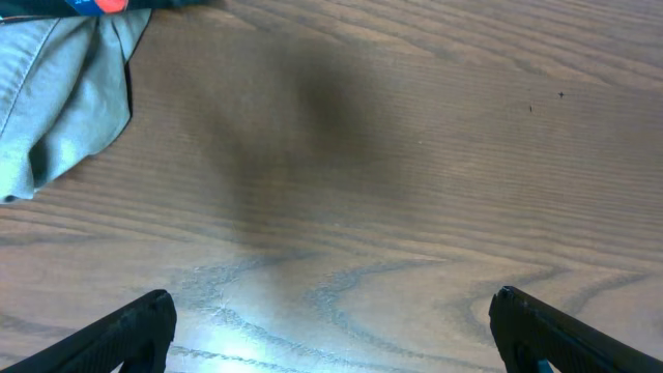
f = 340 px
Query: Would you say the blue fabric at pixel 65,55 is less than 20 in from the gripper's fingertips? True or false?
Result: True.
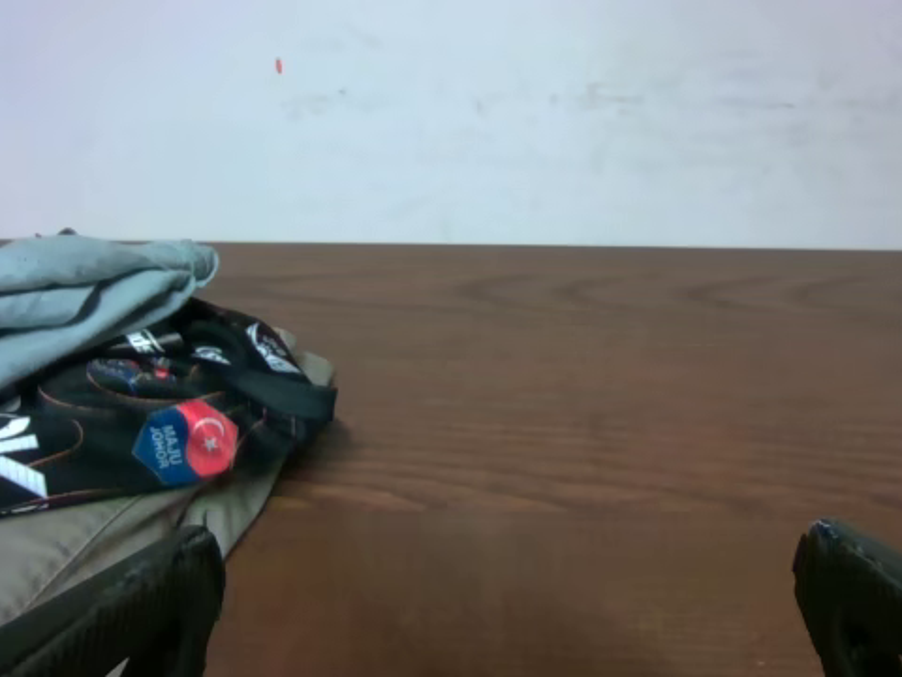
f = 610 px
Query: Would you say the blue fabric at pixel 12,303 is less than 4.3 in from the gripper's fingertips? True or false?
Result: False.
